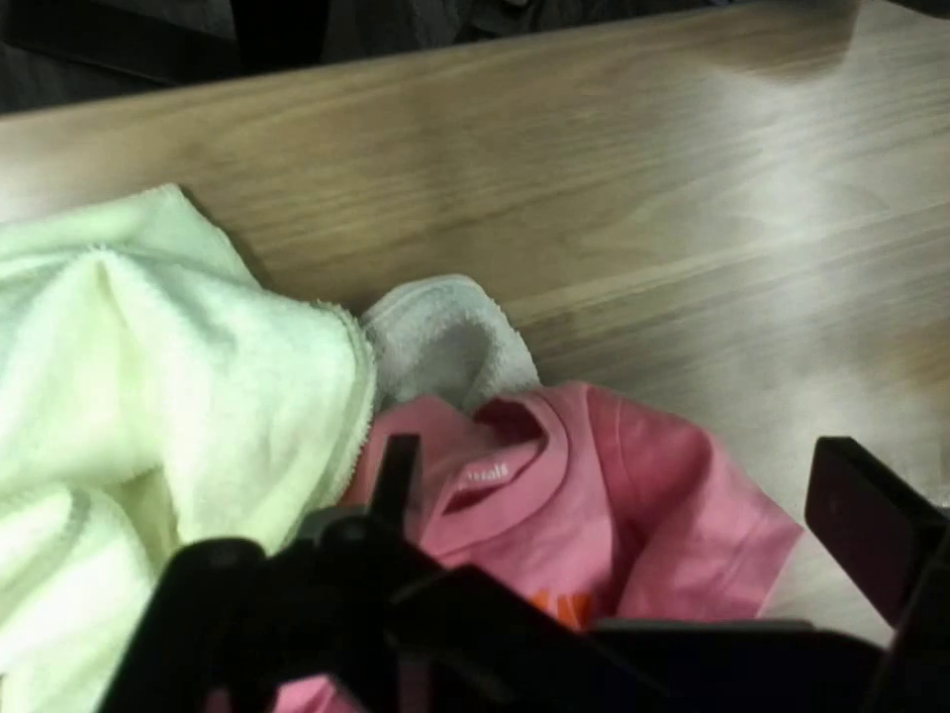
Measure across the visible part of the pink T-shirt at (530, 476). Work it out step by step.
Physical size ≈ 13.6 cm
Edges: (393, 409), (768, 592)
Size in the image = √((768 − 393)² + (592 − 409)²) = 417 px
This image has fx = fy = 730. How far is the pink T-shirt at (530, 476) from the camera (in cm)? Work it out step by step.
Depth = focal length × physical size ÷ size in the image = 730 × 13.6 ÷ 417 = 23.8 cm
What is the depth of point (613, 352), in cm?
32.4
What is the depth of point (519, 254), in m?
0.310
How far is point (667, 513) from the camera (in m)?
0.253
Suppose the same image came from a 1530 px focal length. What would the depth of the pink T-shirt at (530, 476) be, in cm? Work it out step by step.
Depth = focal length × physical size ÷ size in the image = 1530 × 13.6 ÷ 417 = 49.9 cm
